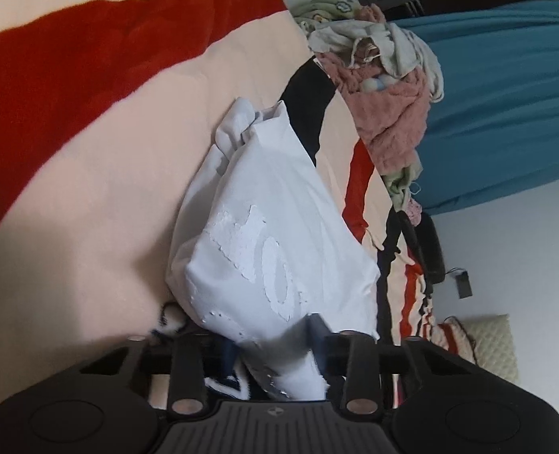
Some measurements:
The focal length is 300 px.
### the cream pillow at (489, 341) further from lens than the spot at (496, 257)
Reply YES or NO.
NO

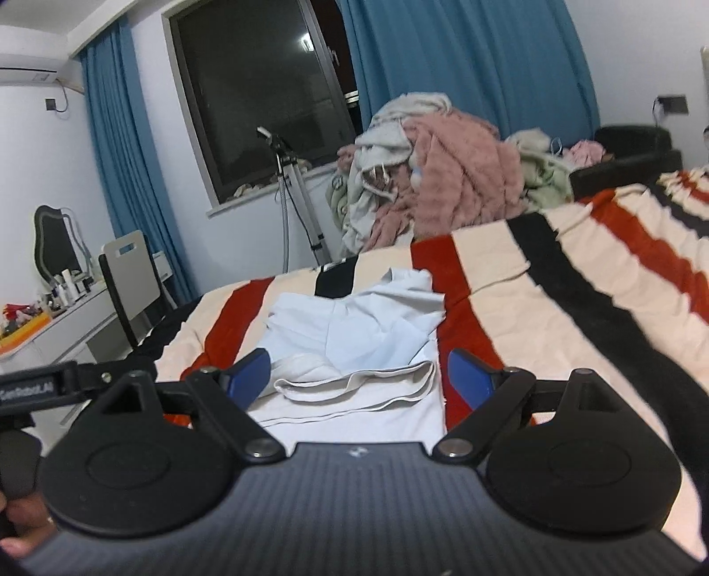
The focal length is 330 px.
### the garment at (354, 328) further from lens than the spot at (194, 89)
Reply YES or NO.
NO

